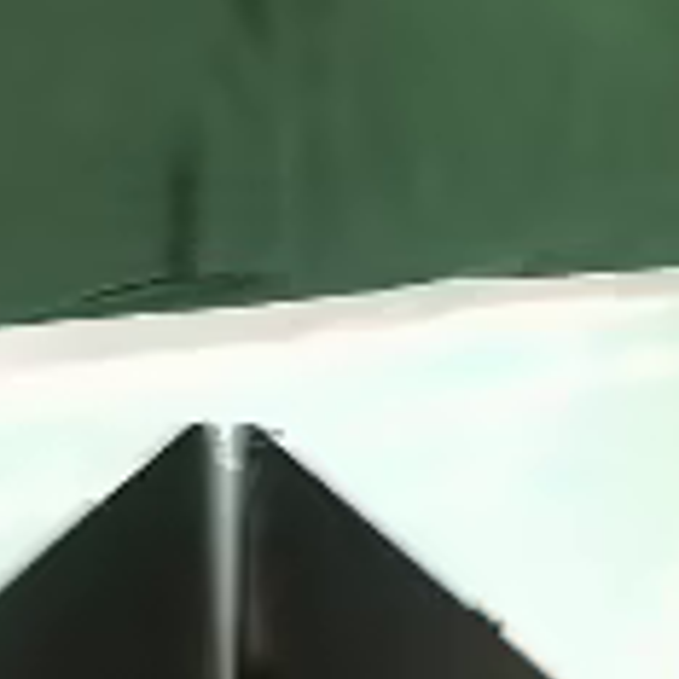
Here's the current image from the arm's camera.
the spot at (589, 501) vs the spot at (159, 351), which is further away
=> Looks like the spot at (589, 501).
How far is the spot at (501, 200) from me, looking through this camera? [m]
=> Close to 0.386 m.
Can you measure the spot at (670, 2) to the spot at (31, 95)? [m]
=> Close to 0.210 m.
